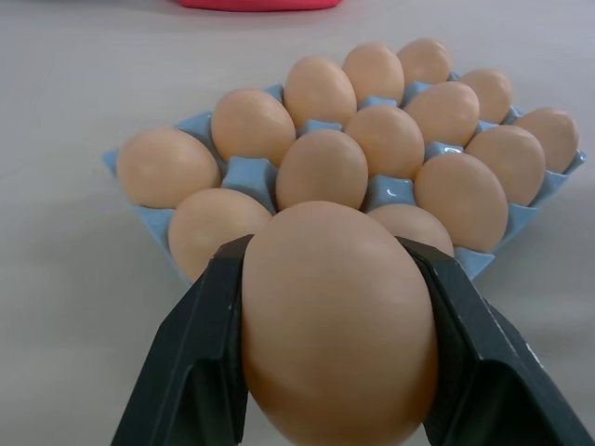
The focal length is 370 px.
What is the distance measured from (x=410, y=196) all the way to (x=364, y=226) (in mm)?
98

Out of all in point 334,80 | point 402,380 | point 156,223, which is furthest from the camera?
point 334,80

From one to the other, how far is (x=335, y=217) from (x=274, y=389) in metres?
0.03

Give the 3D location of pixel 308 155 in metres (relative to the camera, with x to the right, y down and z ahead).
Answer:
(0.005, -0.030, 0.158)

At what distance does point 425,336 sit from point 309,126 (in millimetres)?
132

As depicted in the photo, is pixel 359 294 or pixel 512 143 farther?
pixel 512 143

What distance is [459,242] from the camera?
152 millimetres

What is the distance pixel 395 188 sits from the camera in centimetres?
16.4

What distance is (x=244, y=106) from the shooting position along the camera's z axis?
0.16 m

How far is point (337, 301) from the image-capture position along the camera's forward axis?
0.06 meters

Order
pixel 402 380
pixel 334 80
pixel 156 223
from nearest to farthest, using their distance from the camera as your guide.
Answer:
pixel 402 380 < pixel 156 223 < pixel 334 80

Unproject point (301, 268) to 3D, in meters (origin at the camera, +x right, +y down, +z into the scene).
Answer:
(0.001, 0.008, 0.066)

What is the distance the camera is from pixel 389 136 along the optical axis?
0.16 metres

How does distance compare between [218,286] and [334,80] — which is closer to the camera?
[218,286]

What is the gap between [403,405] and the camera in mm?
62

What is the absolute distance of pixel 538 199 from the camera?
175 millimetres

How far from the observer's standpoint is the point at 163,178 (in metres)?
0.14

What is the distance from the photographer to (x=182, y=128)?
0.555ft

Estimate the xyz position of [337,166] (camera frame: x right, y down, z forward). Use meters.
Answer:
(0.017, -0.024, 0.156)

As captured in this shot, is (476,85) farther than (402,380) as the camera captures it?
Yes

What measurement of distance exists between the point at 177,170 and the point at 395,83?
133mm

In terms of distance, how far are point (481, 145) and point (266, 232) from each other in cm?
13.6

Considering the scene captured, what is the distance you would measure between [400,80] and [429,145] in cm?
5.4
